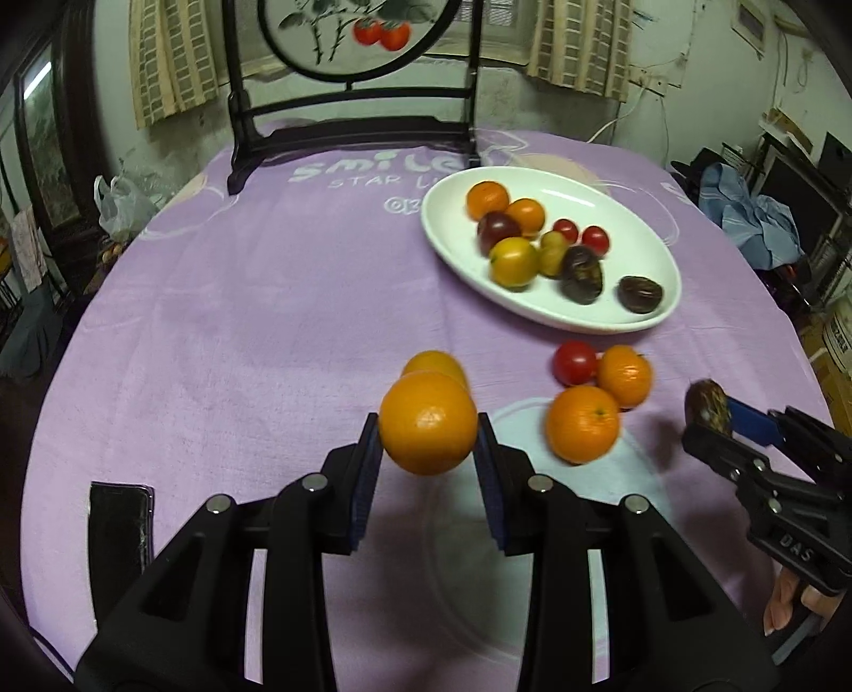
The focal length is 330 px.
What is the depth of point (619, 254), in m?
0.291
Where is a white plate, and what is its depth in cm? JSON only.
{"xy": [637, 250], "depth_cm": 28.8}
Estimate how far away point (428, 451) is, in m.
0.095
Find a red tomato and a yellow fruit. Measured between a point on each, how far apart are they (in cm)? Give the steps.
Red tomato: pixel (575, 359), depth ≈ 18.8 cm
Yellow fruit: pixel (427, 414), depth ≈ 9.8 cm
Difference across the image ≈ 9.3 cm
Depth difference = 18.8 - 9.8 = 9.0 cm
Straight-line distance = sqrt(difference across the image^2 + depth difference^2) = sqrt(9.3^2 + 9.0^2) = 12.9 cm
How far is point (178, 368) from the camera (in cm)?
19.3
